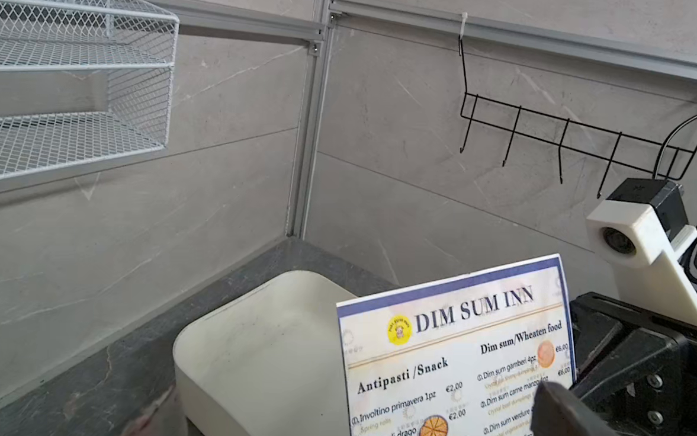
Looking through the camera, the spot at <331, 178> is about 35.1 inches away.
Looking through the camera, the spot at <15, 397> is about 18.8 inches away.
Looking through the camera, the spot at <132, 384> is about 20.4 inches away.
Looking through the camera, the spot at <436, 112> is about 29.2 inches away.
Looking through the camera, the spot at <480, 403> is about 8.2 inches away.
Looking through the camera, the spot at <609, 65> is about 23.3 inches away.
